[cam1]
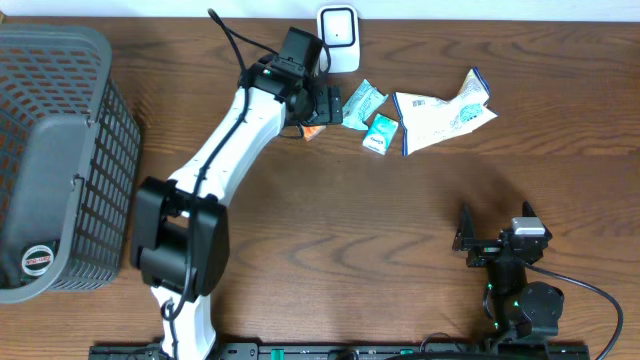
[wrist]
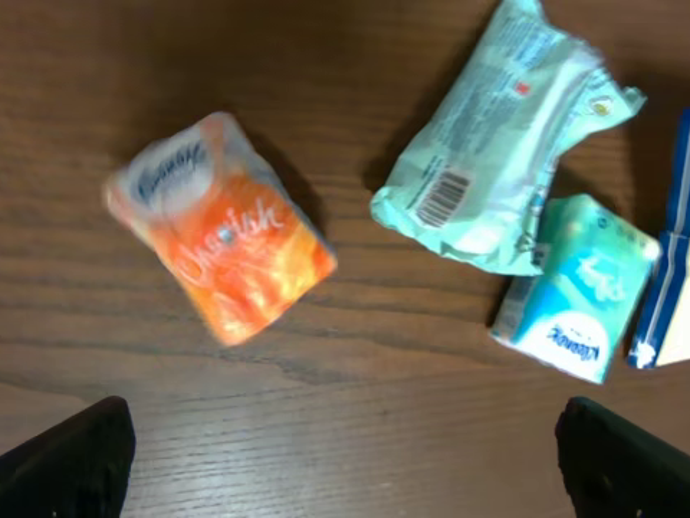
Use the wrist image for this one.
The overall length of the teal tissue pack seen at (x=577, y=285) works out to seven centimetres.
